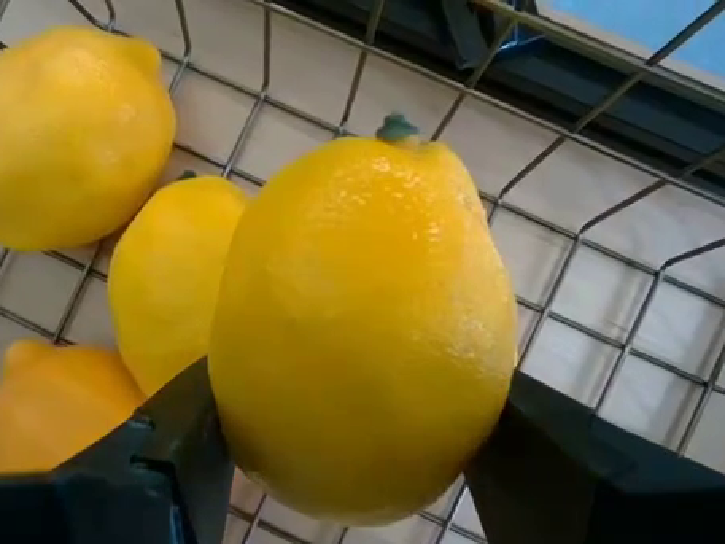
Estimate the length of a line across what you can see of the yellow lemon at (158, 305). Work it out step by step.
Real size: about 5.7 cm
Endpoints: (138, 383), (192, 179)
Size in the image = sqrt((192 - 138)^2 + (383 - 179)^2) = 211 px
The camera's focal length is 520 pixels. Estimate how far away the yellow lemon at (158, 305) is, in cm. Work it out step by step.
Depth = focal length * real size / size in the image = 520 * 5.7 / 211 = 14.0 cm
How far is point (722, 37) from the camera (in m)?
0.169
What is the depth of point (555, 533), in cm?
6.7
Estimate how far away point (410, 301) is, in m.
0.072
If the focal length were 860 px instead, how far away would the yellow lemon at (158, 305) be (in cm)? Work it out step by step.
Depth = focal length * real size / size in the image = 860 * 5.7 / 211 = 23.2 cm
